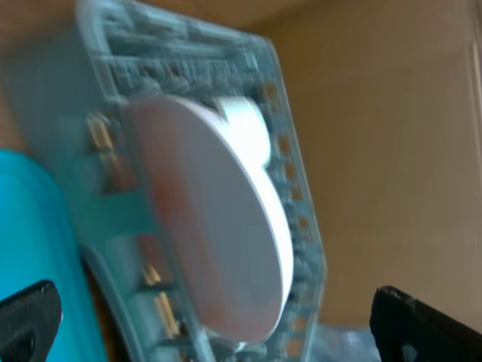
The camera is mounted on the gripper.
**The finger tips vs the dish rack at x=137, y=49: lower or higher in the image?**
lower

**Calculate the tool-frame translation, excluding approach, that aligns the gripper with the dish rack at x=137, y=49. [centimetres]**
left: 8.3, up: 4.7

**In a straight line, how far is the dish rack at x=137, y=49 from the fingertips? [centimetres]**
30.7

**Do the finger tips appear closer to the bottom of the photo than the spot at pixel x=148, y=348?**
no

